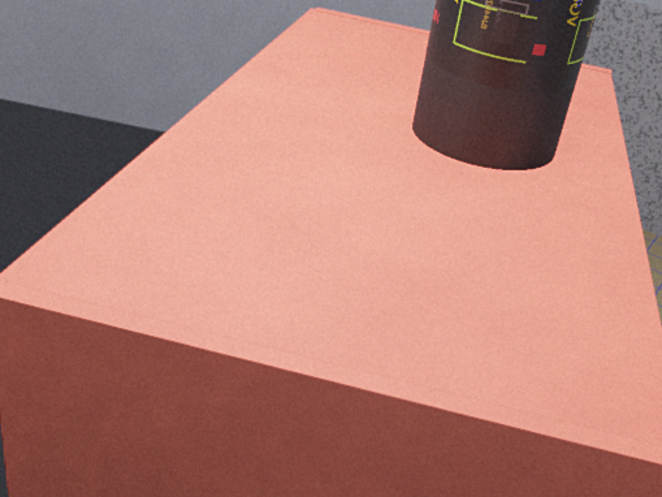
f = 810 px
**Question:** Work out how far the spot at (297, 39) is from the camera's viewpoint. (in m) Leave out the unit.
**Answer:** 0.520

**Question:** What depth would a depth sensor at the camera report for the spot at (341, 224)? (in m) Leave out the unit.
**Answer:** 0.321

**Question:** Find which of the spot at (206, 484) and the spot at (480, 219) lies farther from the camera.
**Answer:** spot at (480, 219)

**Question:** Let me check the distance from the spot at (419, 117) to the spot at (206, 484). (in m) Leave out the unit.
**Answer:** 0.214

